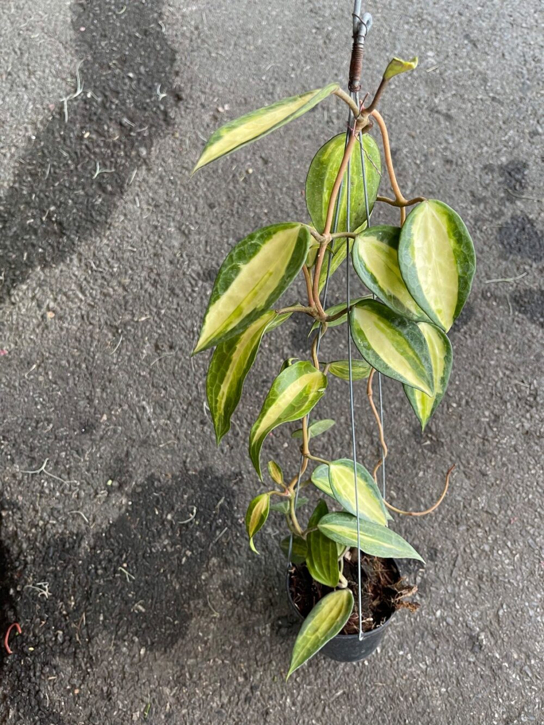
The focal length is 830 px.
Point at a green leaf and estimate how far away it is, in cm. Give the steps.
Location: (260, 124)
Opposite edges: (191, 172), (337, 83)
Size in the image = √((337 - 191)² + (172 - 83)²) = 171 px
Real size ≈ 10.5 cm
Distance = focal length × real size / size in the image = 830 × 10.5 / 171 = 51.0 cm
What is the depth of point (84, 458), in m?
1.041
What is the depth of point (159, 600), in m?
0.959
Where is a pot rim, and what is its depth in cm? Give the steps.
Location: (340, 635)
Opposite edges: (288, 596), (385, 626)
Size in the image = √((385 - 288)² + (626 - 596)²) = 102 px
Real size ≈ 10.0 cm
Distance = focal length × real size / size in the image = 830 × 10.0 / 102 = 81.4 cm
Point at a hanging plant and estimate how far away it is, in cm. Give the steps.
Location: (381, 336)
Opposite edges: (330, 656), (356, 6)
Size in the image = √((356 - 330)² + (656 - 6)²) = 651 px
Real size ≈ 48.2 cm
Distance = focal length × real size / size in the image = 830 × 48.2 / 651 = 61.5 cm
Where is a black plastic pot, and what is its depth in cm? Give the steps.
Location: (347, 642)
Opposite edges: (289, 604), (374, 650)
Size in the image = √((374 - 289)² + (650 - 604)²) = 97 px
Real size ≈ 9.7 cm
Distance = focal length × real size / size in the image = 830 × 9.7 / 97 = 83.0 cm
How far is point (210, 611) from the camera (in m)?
0.954
